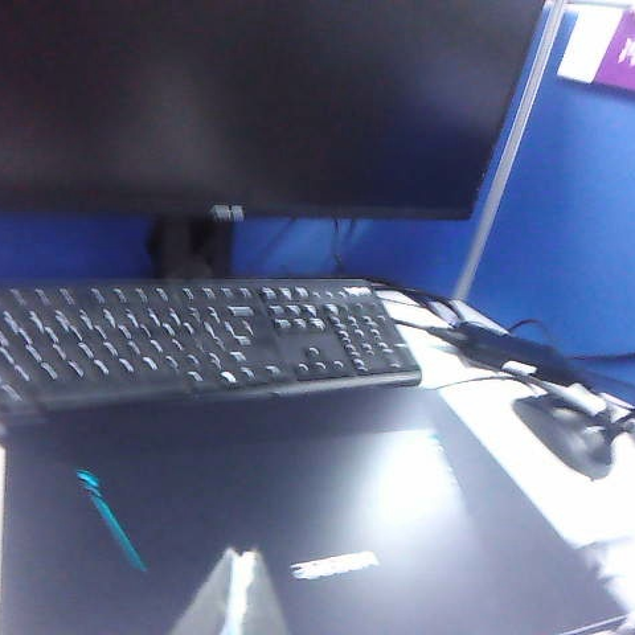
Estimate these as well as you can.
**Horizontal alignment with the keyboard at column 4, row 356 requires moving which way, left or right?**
Left

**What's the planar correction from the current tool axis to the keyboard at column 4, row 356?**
Left 21.9 centimeters; down 16.9 centimeters

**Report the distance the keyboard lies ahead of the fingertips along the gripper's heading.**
About 32.2 centimeters

